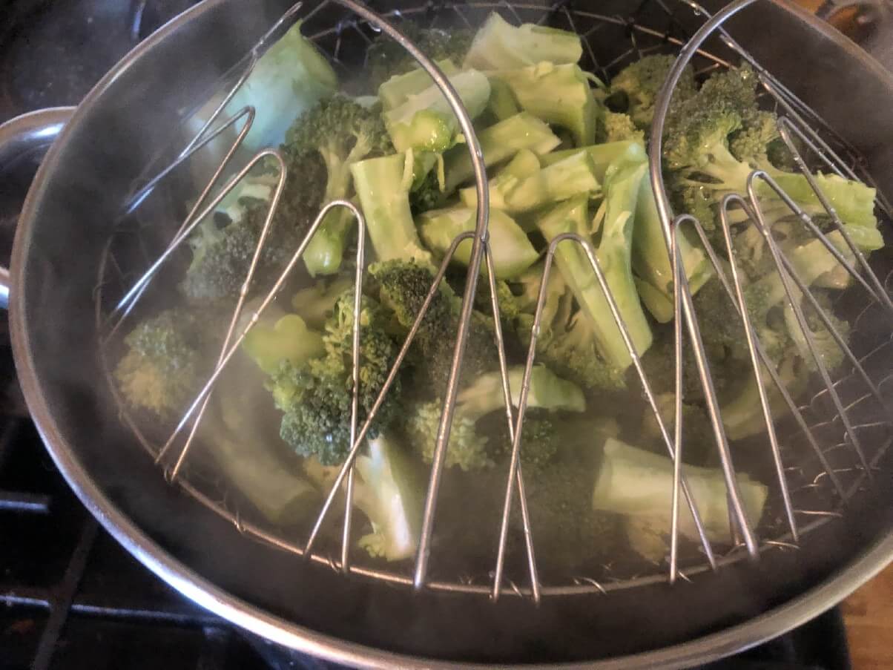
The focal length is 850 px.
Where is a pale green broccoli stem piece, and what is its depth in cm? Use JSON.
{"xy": [608, 264], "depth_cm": 30.3}
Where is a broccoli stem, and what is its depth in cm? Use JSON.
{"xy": [653, 491], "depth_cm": 29.8}
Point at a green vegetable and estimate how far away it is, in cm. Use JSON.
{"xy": [498, 232], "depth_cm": 30.4}
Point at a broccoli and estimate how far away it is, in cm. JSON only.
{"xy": [739, 151], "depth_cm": 33.0}
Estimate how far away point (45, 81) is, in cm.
40.1
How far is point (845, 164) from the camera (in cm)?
32.7
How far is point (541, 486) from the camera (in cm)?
29.9
